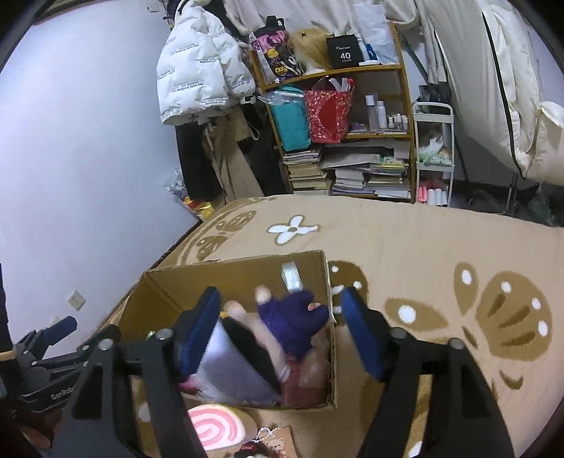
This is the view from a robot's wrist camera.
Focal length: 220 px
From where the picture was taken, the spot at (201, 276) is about 250mm away.
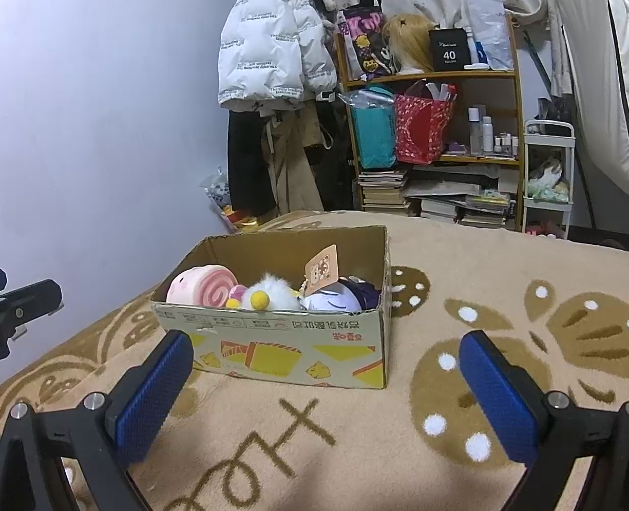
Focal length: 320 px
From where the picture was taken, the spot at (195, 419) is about 288mm away.
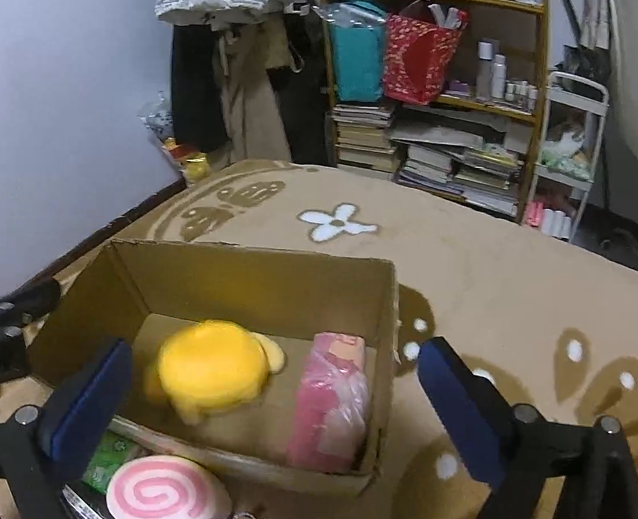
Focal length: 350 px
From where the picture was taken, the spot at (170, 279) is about 290mm away.
